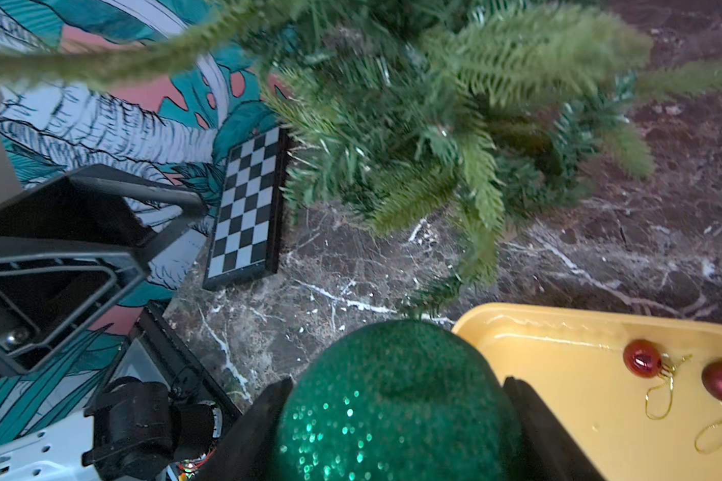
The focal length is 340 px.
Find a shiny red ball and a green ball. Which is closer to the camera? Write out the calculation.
Shiny red ball: pixel (642, 356), depth ≈ 28.5 cm
Green ball: pixel (401, 424), depth ≈ 6.4 cm
Compare the depths: 6.4 < 28.5
Closer to the camera: green ball
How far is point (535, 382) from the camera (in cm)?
33.1
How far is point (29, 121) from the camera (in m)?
0.488
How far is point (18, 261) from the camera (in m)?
0.146
